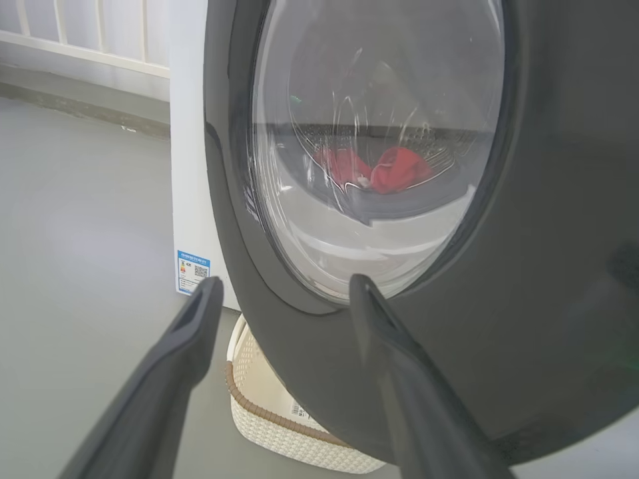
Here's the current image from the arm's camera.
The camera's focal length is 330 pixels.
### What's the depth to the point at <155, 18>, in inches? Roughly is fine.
It's roughly 38 in from the lens.

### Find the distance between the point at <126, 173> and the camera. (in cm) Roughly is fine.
Around 97 cm.

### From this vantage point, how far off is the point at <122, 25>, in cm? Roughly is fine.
Somewhere near 98 cm.

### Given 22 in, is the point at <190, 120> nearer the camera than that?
yes

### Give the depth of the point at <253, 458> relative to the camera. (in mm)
Around 484 mm.

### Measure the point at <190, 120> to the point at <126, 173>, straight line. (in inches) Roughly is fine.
Around 27 in, point to point.

